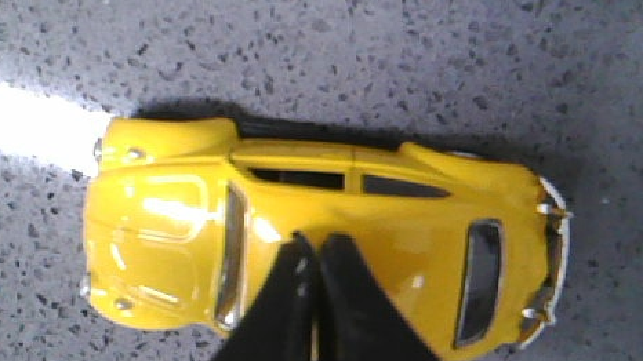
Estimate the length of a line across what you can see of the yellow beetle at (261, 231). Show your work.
True size ≈ 10.5 cm
Endpoints: (84, 213), (564, 264)
Size in pixels = sqrt((564 - 84)^2 + (264 - 213)^2) = 483 px
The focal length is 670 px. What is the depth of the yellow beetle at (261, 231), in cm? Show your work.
Distance = focal length * true size / size in pixels = 670 * 10.5 / 483 = 14.6 cm
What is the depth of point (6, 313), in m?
0.170
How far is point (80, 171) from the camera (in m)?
0.167
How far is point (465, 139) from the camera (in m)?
0.164
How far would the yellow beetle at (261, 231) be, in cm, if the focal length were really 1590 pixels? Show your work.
Distance = focal length * true size / size in pixels = 1590 * 10.5 / 483 = 34.6 cm
